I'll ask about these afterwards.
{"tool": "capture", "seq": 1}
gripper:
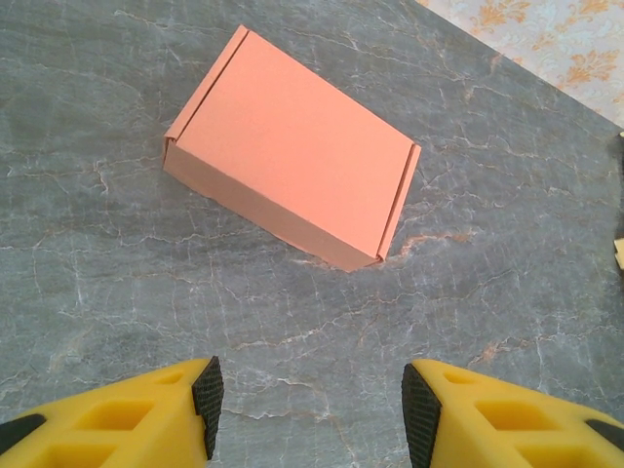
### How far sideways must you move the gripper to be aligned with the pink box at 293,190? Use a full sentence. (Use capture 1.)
With respect to the gripper tips, the lateral displacement of the pink box at 293,190 is 1.2 centimeters left.

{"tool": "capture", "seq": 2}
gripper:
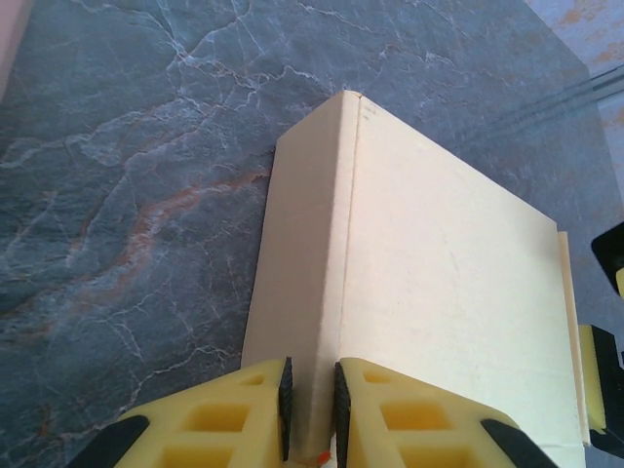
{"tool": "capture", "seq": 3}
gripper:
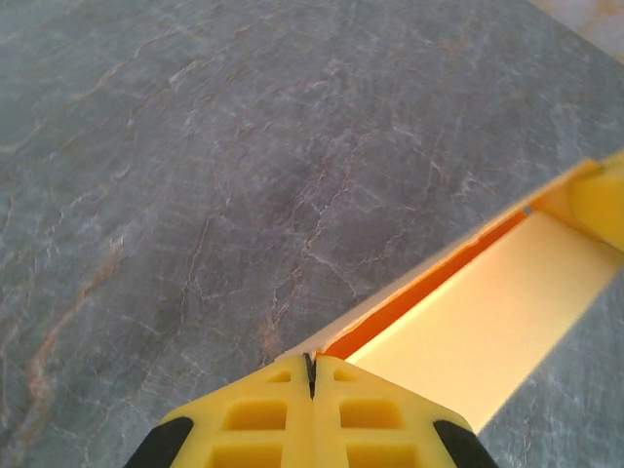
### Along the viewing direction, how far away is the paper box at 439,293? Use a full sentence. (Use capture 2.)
Relative to the camera, the paper box at 439,293 sits at a depth of 12.4 centimeters.

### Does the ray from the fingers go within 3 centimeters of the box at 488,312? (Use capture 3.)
nope

